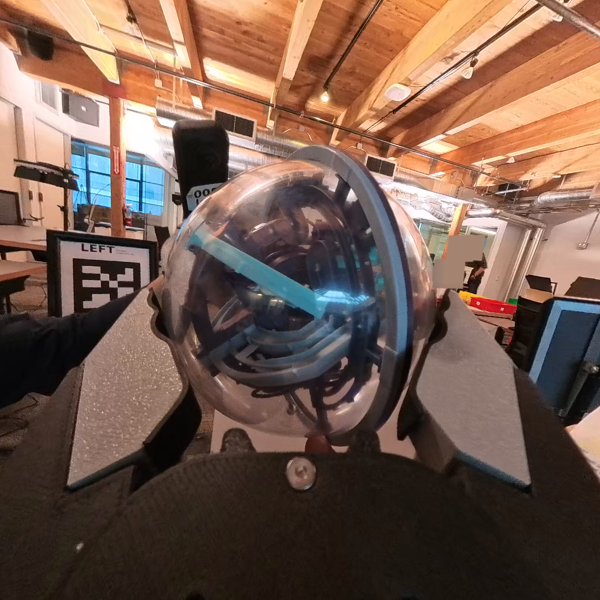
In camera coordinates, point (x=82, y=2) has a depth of 299 centimetres.
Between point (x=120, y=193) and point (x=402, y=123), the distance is 516 centimetres.
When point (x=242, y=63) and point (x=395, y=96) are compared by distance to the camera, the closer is point (x=395, y=96).
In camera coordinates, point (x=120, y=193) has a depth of 444 centimetres.
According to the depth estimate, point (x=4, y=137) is 376 centimetres from the camera.
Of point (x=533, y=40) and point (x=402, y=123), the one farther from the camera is point (x=402, y=123).
